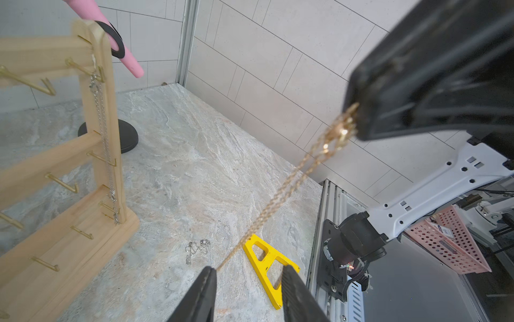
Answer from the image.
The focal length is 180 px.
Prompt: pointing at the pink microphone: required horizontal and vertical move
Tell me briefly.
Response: That's 24 centimeters left and 16 centimeters up.

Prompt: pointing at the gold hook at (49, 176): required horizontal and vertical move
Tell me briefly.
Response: That's 18 centimeters left and 1 centimeter up.

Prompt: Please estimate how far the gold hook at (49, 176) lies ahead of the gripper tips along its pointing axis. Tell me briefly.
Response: 8 centimeters from the fingertips.

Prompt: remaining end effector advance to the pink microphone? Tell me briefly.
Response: I'd say 28 centimeters.

